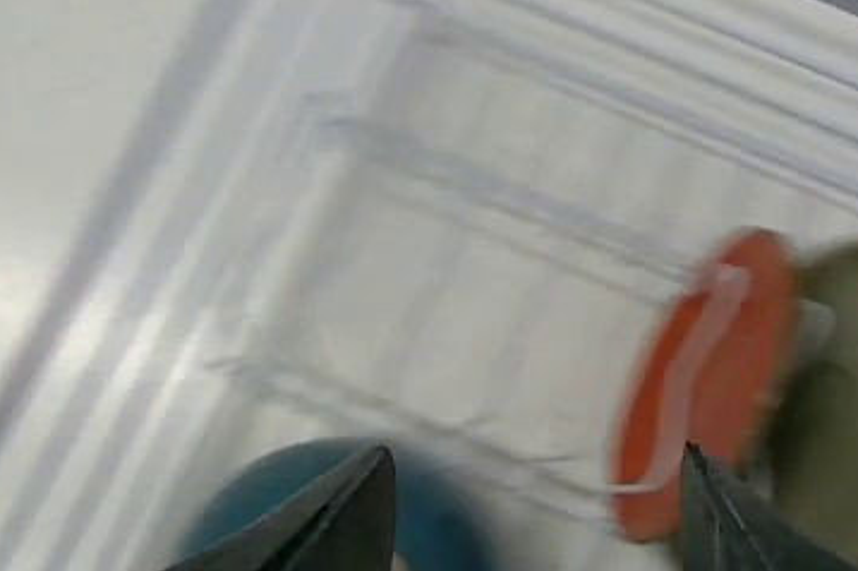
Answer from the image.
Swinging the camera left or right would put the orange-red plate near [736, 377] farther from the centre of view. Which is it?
left
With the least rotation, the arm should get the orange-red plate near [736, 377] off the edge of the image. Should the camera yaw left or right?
left
